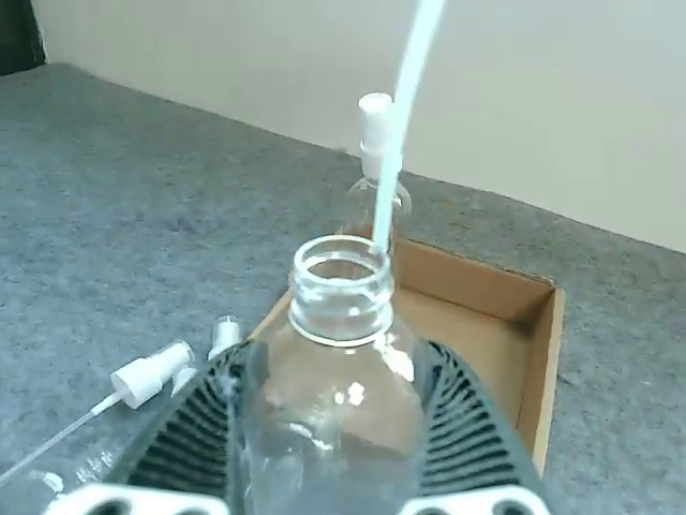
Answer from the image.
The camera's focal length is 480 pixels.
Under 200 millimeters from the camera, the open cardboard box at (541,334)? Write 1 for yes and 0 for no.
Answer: 0
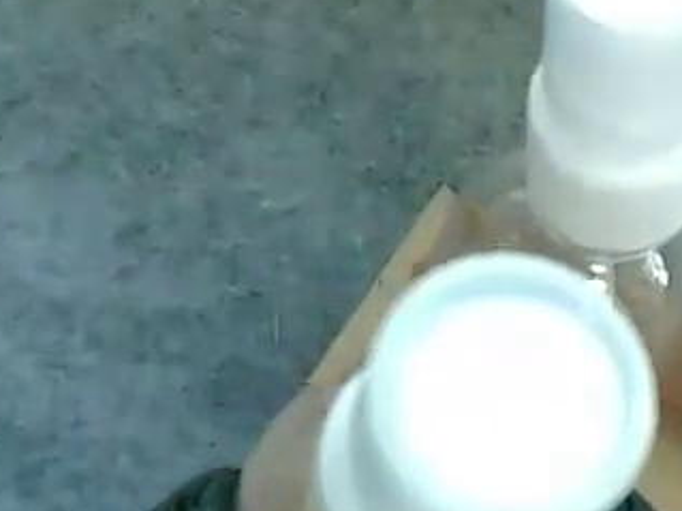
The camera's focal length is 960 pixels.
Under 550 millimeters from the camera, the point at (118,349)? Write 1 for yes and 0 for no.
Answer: 1
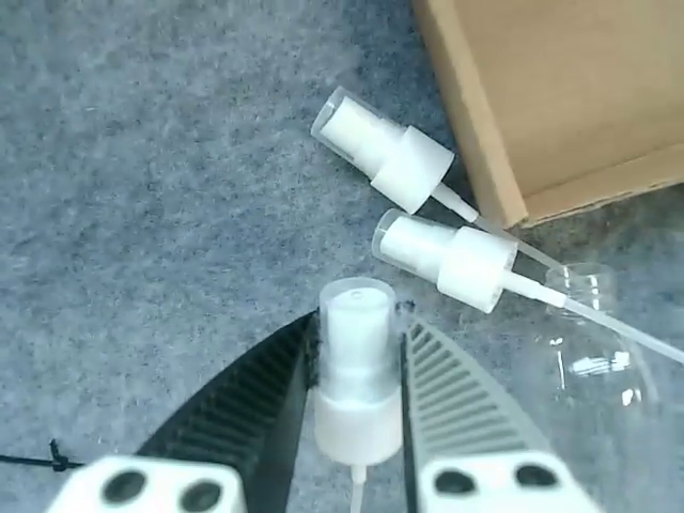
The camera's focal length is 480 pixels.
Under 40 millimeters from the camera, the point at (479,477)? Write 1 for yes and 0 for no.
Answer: 0
